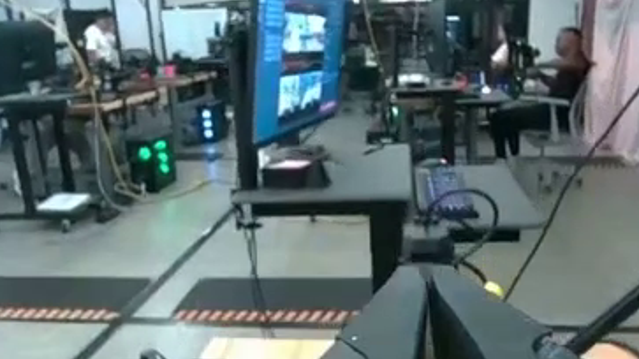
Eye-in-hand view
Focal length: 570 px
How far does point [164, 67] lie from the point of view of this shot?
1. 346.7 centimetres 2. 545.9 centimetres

2

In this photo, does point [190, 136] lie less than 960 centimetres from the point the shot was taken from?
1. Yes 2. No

1

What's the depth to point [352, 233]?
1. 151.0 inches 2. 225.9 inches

1

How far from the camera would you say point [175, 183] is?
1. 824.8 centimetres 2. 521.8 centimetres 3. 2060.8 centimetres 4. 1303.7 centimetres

2

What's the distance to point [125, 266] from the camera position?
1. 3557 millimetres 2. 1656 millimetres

1

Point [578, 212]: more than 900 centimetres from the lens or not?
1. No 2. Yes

1

